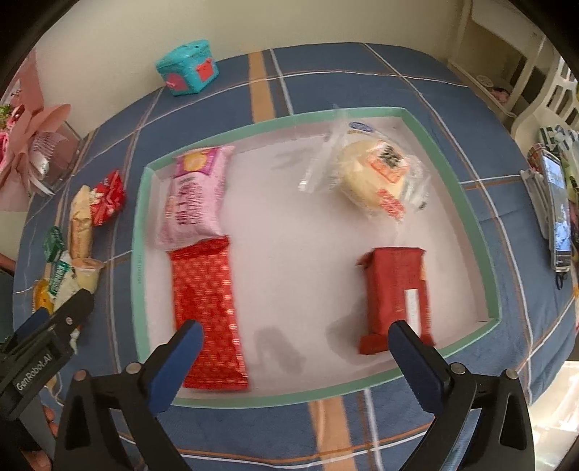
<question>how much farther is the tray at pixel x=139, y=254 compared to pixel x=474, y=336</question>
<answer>About 4.9 cm.</answer>
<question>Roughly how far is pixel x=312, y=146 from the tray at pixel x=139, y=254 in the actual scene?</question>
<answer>About 19.2 cm.</answer>
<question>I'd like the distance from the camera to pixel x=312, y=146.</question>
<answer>About 20.3 cm.</answer>
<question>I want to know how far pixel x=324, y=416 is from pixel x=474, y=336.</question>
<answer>About 12.8 cm.</answer>
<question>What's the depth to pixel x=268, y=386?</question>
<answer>About 14.6 cm.</answer>
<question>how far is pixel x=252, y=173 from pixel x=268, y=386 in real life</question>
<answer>About 18.5 cm.</answer>
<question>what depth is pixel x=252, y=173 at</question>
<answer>About 19.9 cm.</answer>
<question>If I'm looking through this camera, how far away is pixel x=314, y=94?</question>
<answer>About 23.0 cm.</answer>
